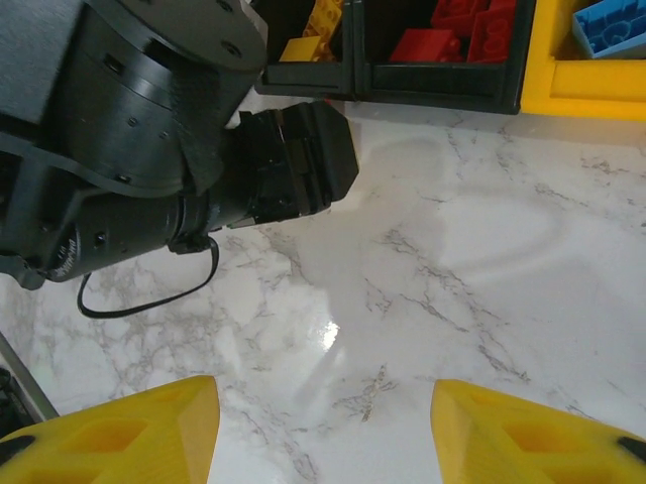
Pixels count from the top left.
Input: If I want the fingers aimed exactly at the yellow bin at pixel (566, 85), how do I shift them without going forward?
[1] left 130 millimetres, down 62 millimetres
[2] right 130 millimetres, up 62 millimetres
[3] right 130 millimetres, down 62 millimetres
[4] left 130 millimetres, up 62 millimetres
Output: [2]
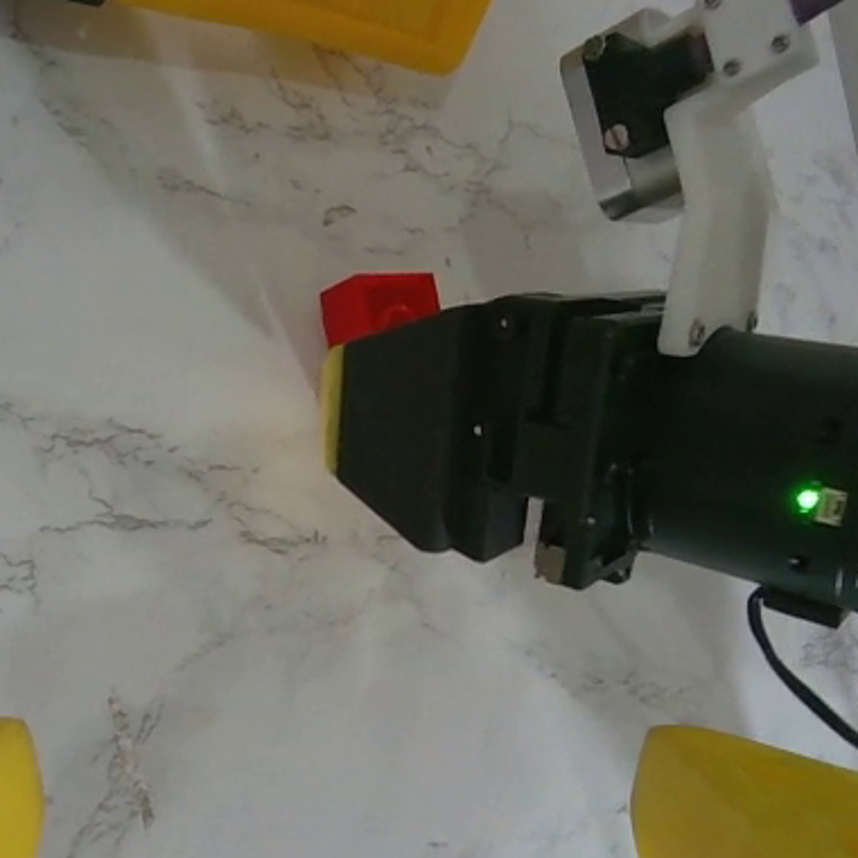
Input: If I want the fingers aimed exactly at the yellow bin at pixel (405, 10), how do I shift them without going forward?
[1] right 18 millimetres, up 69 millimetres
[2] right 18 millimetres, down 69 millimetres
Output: [1]
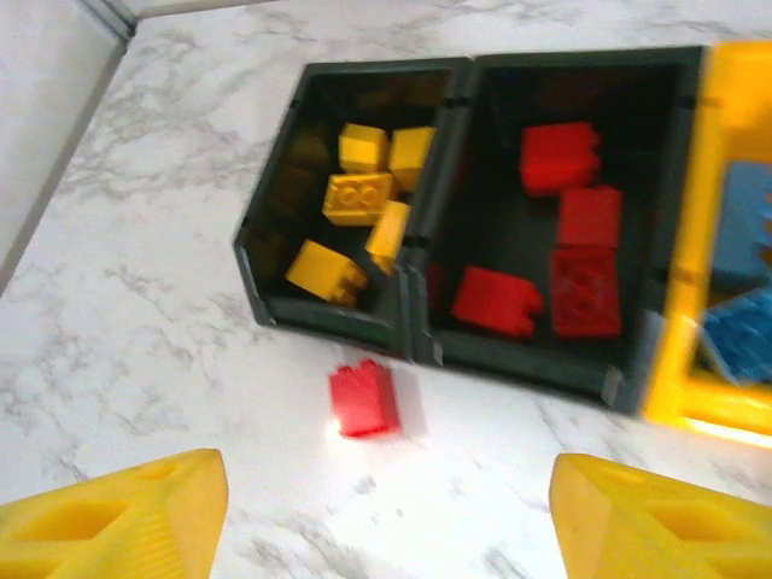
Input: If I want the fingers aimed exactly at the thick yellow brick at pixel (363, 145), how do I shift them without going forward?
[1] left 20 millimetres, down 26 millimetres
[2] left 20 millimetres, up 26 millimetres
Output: [2]
